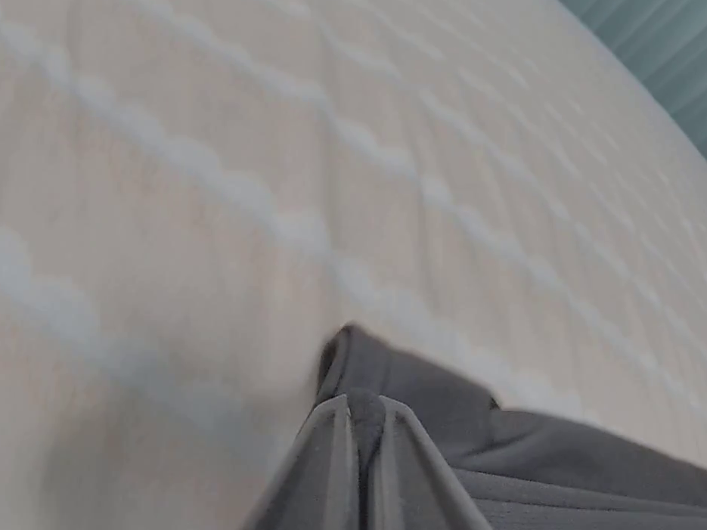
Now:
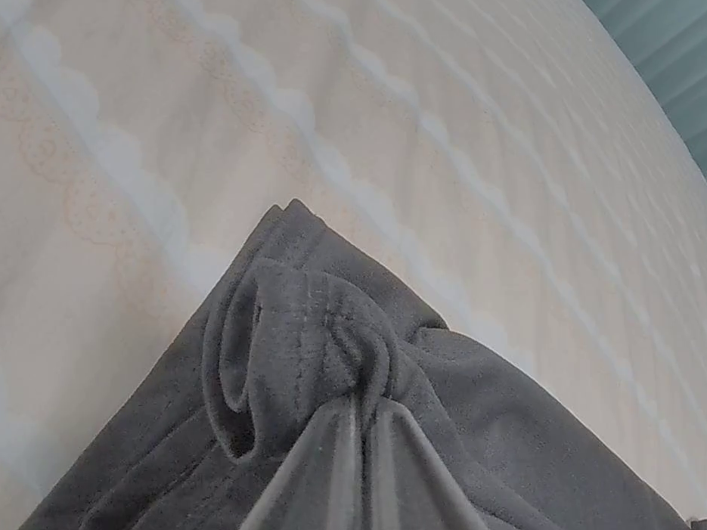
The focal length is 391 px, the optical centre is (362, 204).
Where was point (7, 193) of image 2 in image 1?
[48, 456]
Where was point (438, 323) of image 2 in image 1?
[493, 405]
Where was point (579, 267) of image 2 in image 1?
[594, 280]
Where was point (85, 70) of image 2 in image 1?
[67, 271]
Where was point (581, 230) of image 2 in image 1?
[587, 240]
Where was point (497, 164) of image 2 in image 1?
[502, 204]
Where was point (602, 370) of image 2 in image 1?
[632, 374]
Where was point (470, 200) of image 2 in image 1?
[488, 259]
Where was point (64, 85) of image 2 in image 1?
[51, 299]
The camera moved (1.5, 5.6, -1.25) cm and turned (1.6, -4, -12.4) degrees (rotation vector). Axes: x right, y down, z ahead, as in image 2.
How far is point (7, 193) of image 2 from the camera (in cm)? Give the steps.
In image 1: (48, 456)
Lens distortion: too large to triangulate
Depth ≈ 9.6 cm
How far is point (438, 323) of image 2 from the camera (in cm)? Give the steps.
In image 1: (493, 405)
Lens distortion: too large to triangulate
Depth ≈ 16.4 cm
